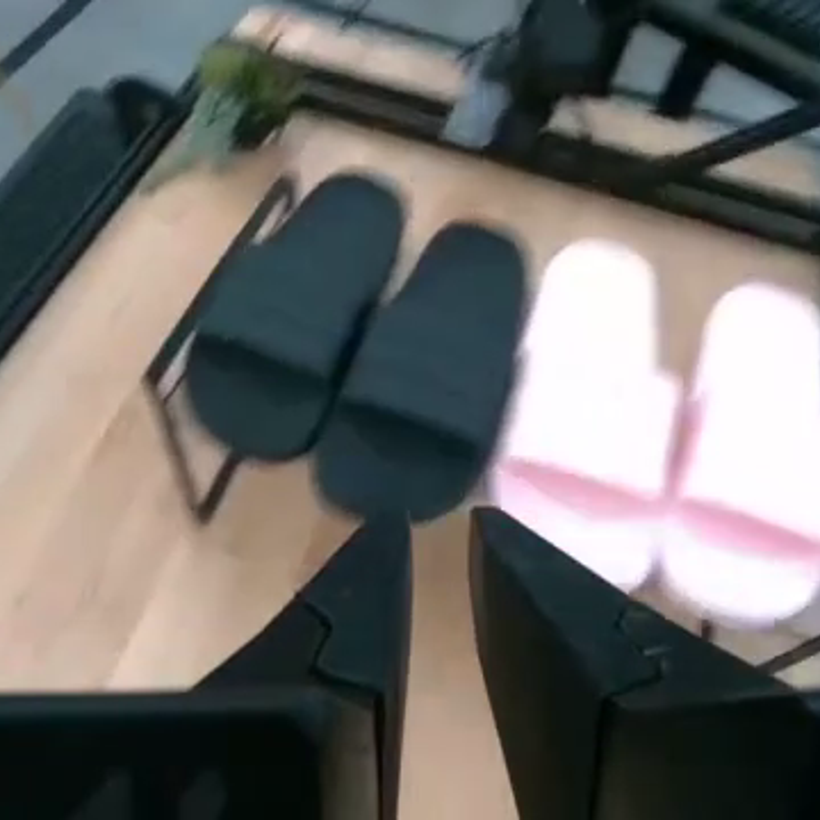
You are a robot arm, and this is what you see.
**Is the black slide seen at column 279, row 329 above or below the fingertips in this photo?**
above

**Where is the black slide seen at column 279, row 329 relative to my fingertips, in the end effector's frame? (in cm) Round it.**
left 7cm, down 4cm, forward 31cm

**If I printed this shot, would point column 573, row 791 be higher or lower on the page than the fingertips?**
lower

